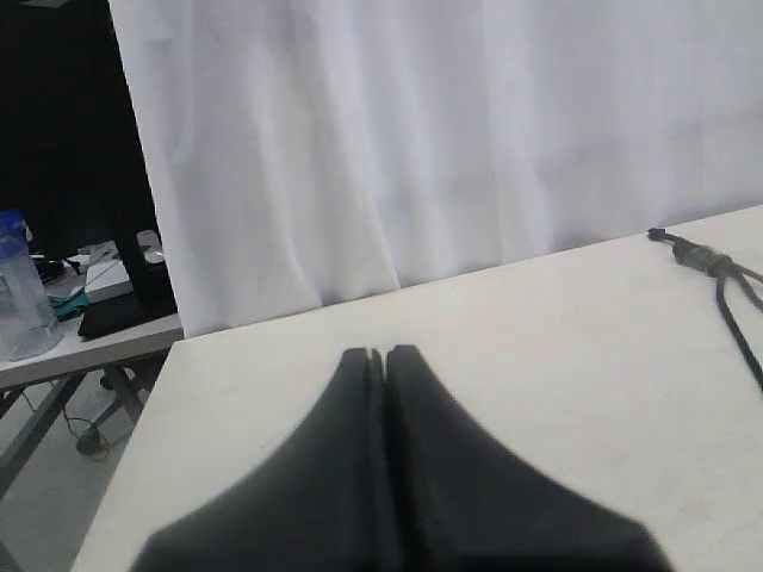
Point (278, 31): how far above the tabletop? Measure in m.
about 0.314 m

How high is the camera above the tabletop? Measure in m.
about 0.299 m

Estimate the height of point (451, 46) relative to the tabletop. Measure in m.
about 0.262 m

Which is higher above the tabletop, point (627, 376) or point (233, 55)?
point (233, 55)

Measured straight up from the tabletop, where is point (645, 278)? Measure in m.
about 0.000 m

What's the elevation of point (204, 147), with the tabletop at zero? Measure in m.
about 0.219 m

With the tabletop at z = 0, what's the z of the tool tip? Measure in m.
about 0.227 m

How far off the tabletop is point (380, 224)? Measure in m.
about 0.089 m

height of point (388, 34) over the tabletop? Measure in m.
about 0.288 m

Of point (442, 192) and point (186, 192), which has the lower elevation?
point (442, 192)

